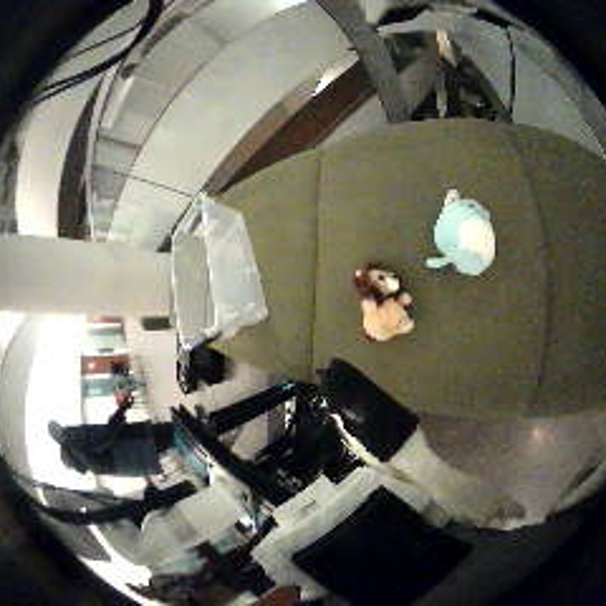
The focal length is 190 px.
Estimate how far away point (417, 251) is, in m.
0.367
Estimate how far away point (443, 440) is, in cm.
62.8
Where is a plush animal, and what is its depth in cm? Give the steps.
Pixel: (385, 299)
Opposite edges: (377, 266), (392, 336)
Size in pixels = √((392 − 377)² + (336 − 266)²) = 72 px
True size ≈ 13.1 cm
Depth = focal length × true size / size in pixels = 190 × 13.1 / 72 = 34.6 cm
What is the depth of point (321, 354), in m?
0.485
